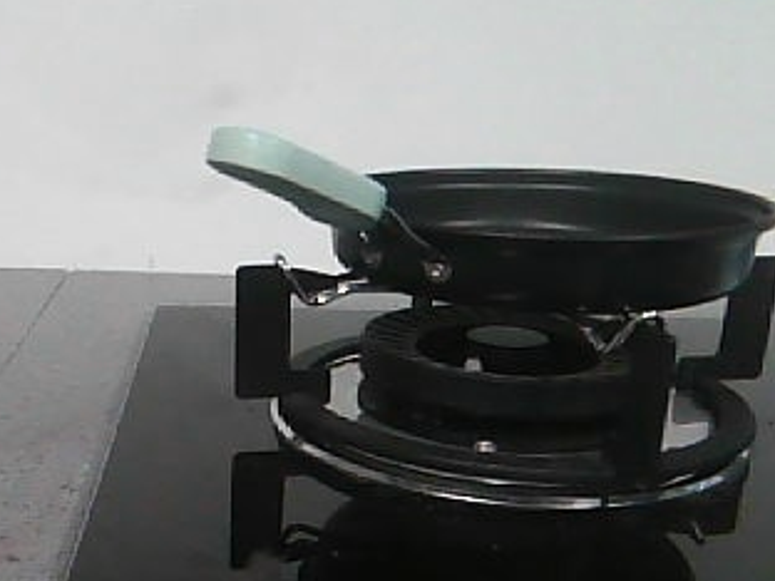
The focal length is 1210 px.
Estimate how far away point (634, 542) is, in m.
0.375
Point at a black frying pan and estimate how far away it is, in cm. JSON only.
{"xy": [577, 244], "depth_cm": 37.4}
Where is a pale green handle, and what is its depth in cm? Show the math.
Position in the image: (341, 197)
Endpoints: (211, 139), (381, 216)
Size in pixels = sqrt((381 - 211)**2 + (216 - 139)**2) = 187 px
True size ~ 5.8 cm
Distance = focal length * true size / size in pixels = 1210 * 5.8 / 187 = 37.5 cm
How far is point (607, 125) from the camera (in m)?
0.701
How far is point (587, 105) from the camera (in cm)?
69.7
